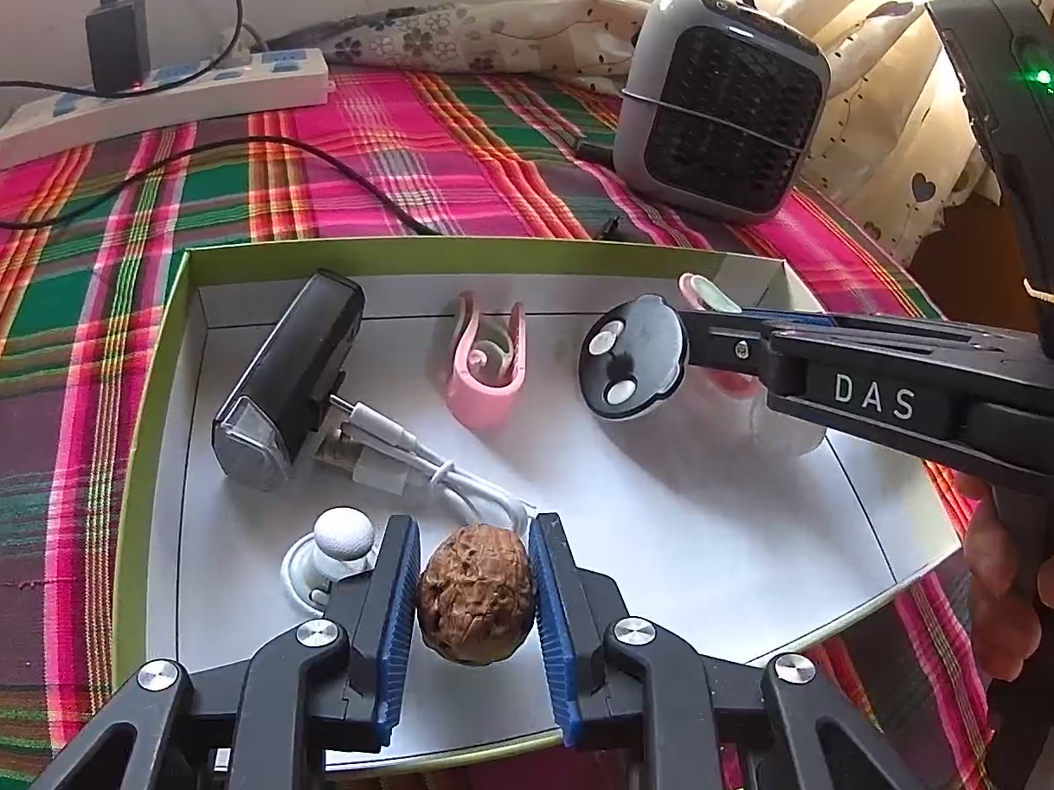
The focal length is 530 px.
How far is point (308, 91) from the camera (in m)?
0.308
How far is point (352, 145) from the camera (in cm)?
27.8
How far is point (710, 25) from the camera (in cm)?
20.5
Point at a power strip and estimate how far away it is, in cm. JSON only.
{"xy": [291, 78], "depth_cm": 29.6}
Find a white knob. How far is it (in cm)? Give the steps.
Pixel: (343, 531)
Edge pixels: (313, 534), (374, 534)
Span in pixels = 374 - 313 = 61 px
Actual span ≈ 1.2 cm
Depth = focal length · actual span / span in pixels = 530 · 1.2 / 61 = 10.4 cm
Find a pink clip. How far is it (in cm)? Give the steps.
Pixel: (488, 351)
Edge pixels: (452, 358), (524, 368)
Span in pixels = √((524 - 452)² + (368 - 358)²) = 73 px
Actual span ≈ 2.2 cm
Depth = focal length · actual span / span in pixels = 530 · 2.2 / 73 = 16.0 cm
